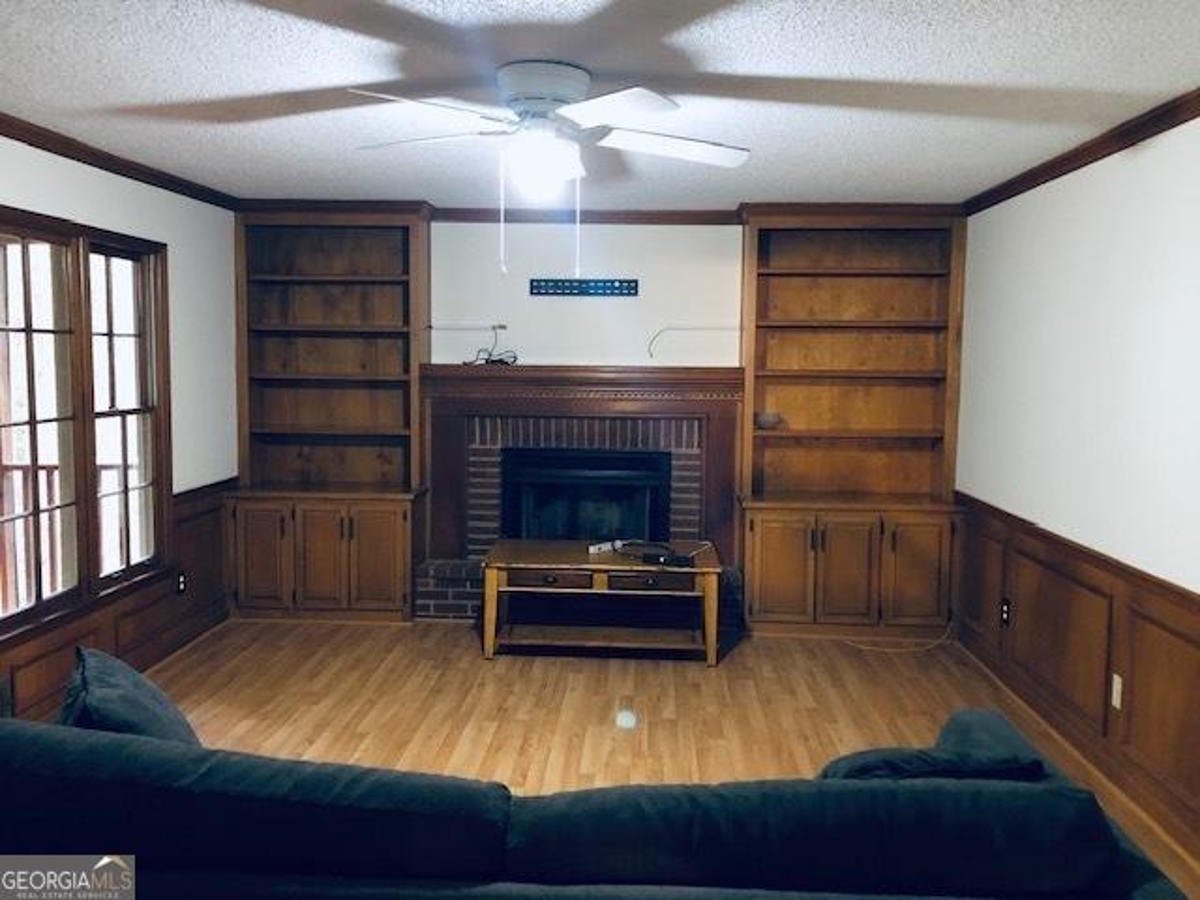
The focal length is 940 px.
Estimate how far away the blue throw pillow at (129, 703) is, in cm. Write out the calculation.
Edge pixels: (58, 715), (201, 742)
Actual span ~ 28.9 cm
Span in pixels = sqrt((201 - 58)**2 + (742 - 715)**2) = 146 px
Depth = focal length * actual span / span in pixels = 940 * 28.9 / 146 = 186.1 cm
